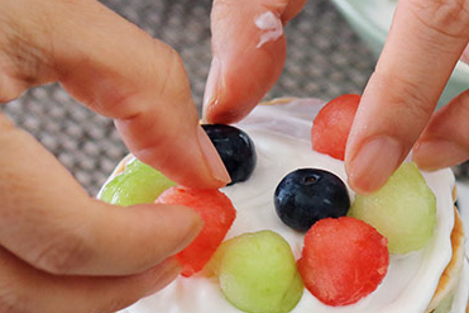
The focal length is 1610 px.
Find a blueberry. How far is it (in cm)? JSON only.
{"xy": [310, 198], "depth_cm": 40.0}
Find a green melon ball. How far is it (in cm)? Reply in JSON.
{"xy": [400, 210], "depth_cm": 40.5}
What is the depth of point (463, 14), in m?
0.377
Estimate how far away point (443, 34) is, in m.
0.376
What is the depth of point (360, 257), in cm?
39.7
